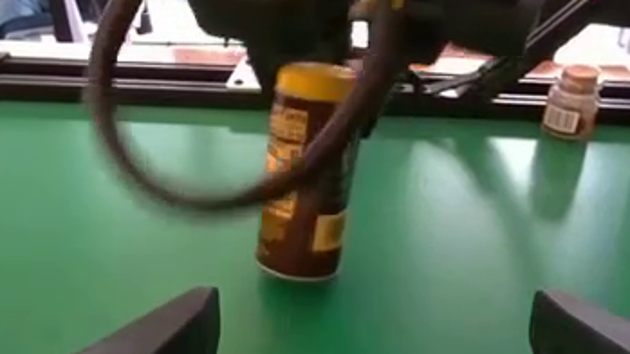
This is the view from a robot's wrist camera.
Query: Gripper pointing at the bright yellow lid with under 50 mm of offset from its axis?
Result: yes
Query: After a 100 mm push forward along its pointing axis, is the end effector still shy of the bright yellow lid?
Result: yes
